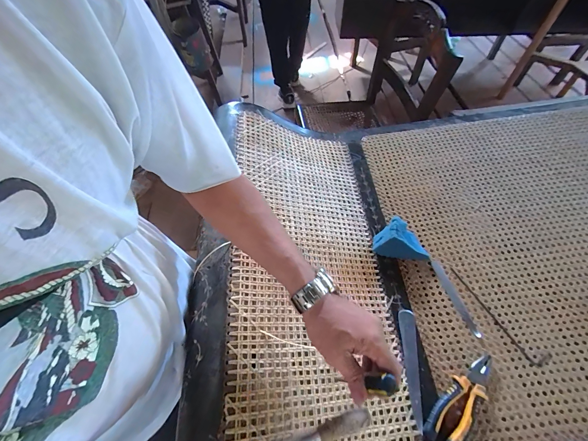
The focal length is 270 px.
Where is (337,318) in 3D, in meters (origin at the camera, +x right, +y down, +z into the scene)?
(0.050, 0.113, 0.313)

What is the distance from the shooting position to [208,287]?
43.8 cm

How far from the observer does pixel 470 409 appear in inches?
16.46

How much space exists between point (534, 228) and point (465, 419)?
0.42 metres

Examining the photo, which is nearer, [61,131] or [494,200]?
[61,131]

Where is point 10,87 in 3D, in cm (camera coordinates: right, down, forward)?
(-13.0, -6.1, 12.5)

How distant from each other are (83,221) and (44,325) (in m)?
0.10

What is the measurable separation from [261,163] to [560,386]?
65.2 cm

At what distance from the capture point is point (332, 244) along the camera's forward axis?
554 mm

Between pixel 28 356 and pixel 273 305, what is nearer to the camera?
pixel 28 356

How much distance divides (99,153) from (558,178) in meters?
0.88

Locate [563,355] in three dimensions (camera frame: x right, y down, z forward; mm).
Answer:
(453, 227, 455)

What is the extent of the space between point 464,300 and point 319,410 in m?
0.34

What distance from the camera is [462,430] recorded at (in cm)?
40.9

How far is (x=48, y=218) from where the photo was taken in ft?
0.50

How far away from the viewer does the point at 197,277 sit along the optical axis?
456mm

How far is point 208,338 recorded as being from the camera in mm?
396

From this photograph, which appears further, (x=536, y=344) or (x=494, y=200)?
(x=494, y=200)

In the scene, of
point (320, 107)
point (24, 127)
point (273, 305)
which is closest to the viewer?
point (24, 127)

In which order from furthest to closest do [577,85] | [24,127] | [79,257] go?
[577,85] > [79,257] > [24,127]

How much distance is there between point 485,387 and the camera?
439 millimetres

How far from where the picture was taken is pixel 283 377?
392mm

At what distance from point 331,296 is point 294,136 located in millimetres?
497
